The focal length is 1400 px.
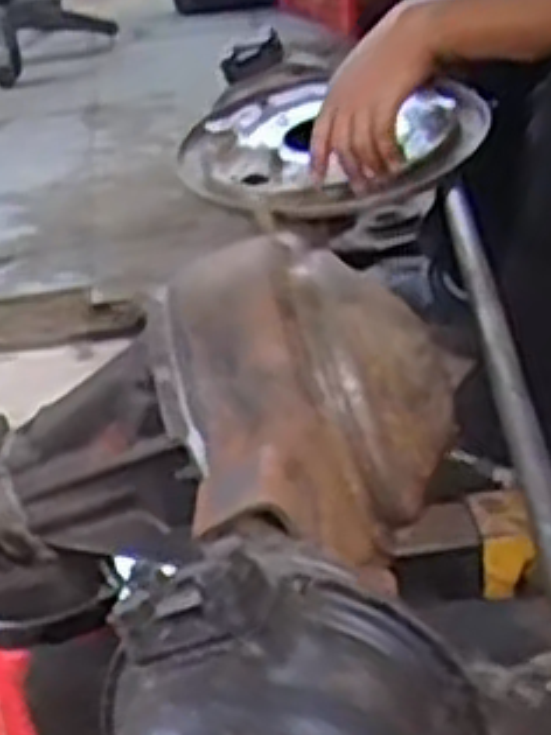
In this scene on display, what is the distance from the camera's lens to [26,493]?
104.4cm

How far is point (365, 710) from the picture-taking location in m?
0.625

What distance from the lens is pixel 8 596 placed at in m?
1.112

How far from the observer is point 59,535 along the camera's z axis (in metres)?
1.058

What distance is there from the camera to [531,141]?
4.203 feet

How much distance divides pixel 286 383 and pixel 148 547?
0.200 meters

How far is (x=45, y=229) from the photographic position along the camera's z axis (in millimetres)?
2377

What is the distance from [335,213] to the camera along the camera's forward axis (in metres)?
1.305

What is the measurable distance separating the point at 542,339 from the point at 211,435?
0.671 meters

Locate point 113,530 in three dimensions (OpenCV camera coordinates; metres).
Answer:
(-0.122, 0.122, 1.041)

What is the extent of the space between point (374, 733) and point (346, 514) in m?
0.296

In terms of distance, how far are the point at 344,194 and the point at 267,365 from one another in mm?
402

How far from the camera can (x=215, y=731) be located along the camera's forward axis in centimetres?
61.2

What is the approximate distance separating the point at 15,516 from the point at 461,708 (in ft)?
1.544

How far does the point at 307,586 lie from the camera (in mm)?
675

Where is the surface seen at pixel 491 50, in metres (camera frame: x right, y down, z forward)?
(0.185, -0.271, 1.260)

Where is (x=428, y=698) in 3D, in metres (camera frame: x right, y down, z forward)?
(0.074, 0.160, 0.670)
